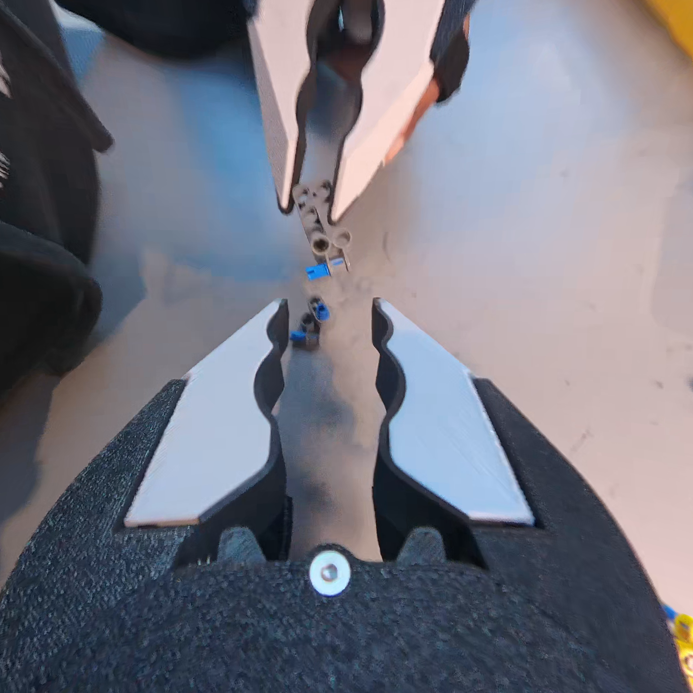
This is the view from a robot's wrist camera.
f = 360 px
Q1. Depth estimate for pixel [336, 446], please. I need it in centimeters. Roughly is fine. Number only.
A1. 17

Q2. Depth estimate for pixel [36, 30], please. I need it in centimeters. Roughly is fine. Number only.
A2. 16

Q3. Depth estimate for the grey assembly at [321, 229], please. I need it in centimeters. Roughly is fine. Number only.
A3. 14

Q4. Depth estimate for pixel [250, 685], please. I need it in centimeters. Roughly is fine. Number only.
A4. 4

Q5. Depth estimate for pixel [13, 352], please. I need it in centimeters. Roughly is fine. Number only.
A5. 16

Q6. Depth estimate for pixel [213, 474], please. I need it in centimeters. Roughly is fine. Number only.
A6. 7

